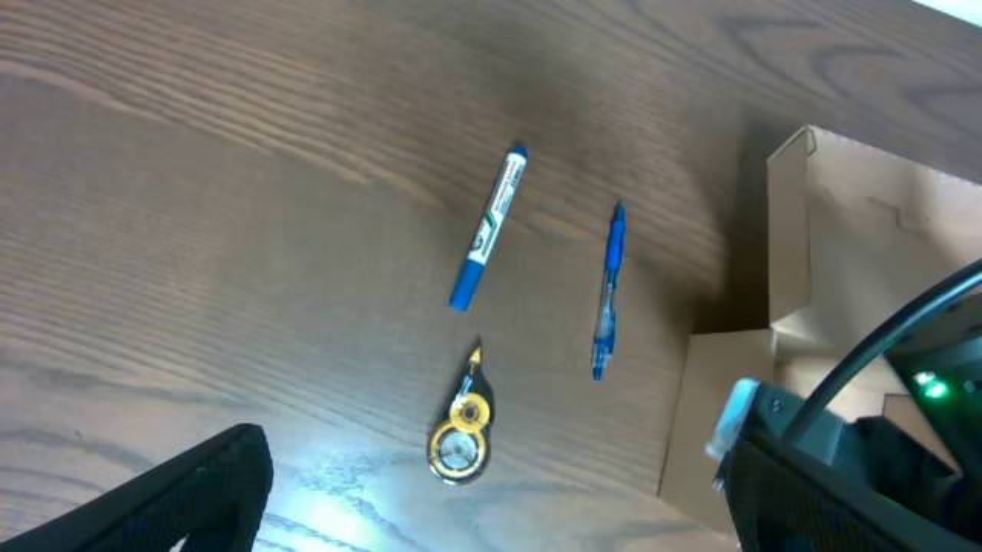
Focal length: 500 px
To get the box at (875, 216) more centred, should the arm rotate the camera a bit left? no
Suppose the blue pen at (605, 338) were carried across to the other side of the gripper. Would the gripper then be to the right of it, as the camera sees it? yes
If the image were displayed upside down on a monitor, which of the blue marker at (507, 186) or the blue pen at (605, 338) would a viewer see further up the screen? the blue pen
